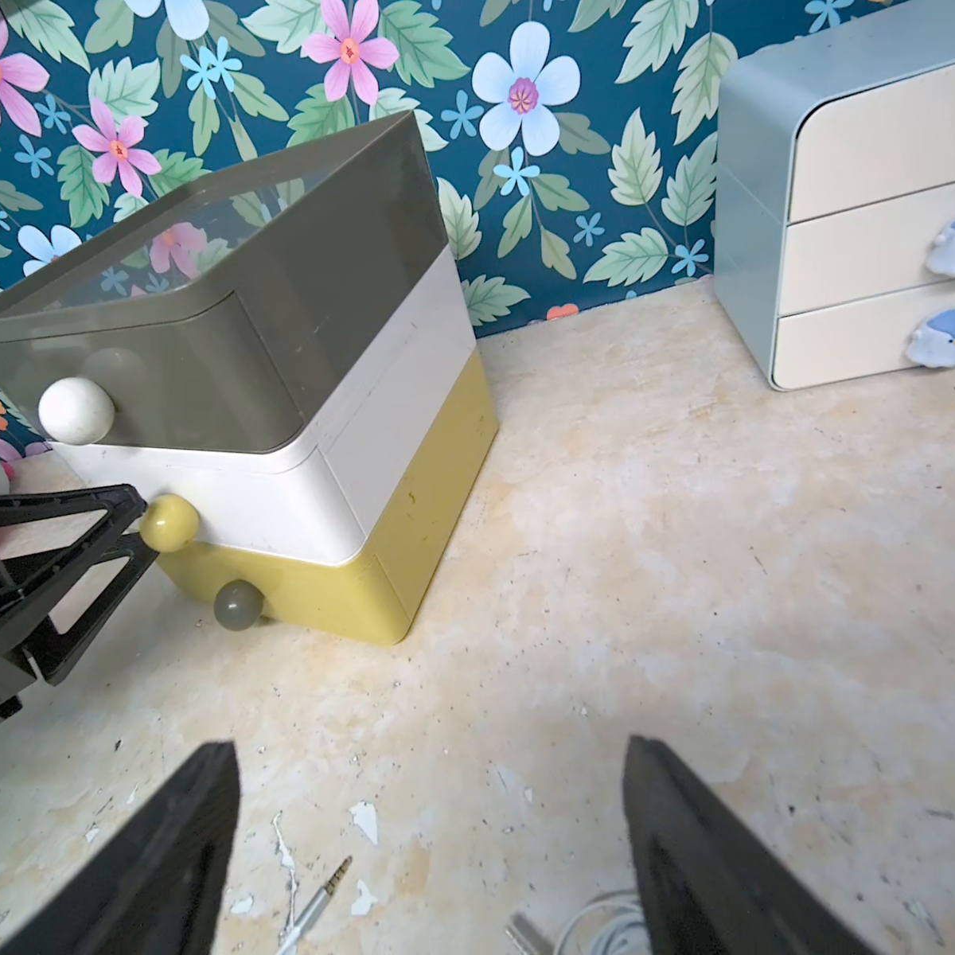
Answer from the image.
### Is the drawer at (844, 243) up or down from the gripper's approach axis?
For pointing at the drawer at (844, 243), the required vertical shift in the gripper frame is up.

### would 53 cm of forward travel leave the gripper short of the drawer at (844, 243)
No

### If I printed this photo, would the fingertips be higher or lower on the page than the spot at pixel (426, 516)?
In the photo, the fingertips appear lower than the spot at pixel (426, 516).

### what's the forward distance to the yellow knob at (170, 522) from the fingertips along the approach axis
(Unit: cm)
Looking down the gripper's axis, the fingertips are behind the yellow knob at (170, 522) by 17.2 cm.

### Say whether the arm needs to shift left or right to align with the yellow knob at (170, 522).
Compared with the jaws, the yellow knob at (170, 522) is off to the left.

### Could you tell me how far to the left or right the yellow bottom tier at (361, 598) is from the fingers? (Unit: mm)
The left/right gap between the gripper fingers and the yellow bottom tier at (361, 598) measures 30 mm to the left.

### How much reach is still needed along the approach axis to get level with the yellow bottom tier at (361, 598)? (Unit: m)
The approach-axis offset between the TCP and the yellow bottom tier at (361, 598) is 0.163 m.

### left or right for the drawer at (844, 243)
The drawer at (844, 243) lies to the gripper's right.

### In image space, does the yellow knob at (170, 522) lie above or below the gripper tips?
The yellow knob at (170, 522) appears above the gripper tips in the photo.

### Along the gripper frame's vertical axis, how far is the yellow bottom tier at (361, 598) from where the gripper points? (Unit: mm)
The TCP, moving up or down in the gripper frame to center on the yellow bottom tier at (361, 598), needs to go 99 mm down.

